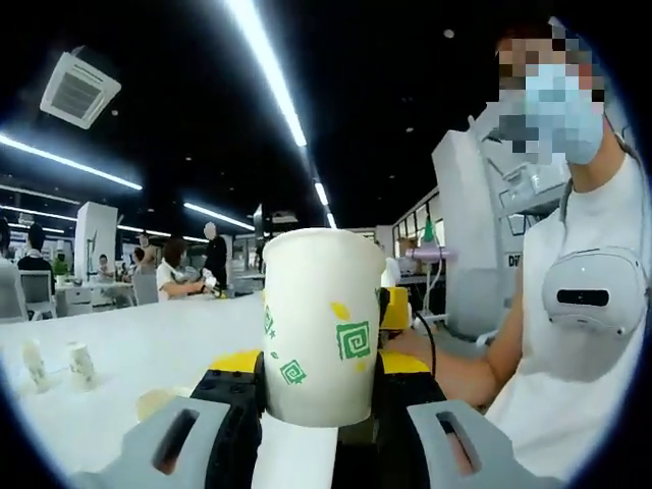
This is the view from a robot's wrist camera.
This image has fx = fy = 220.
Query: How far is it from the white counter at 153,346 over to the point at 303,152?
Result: 3.21 m
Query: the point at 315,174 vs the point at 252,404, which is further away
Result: The point at 315,174
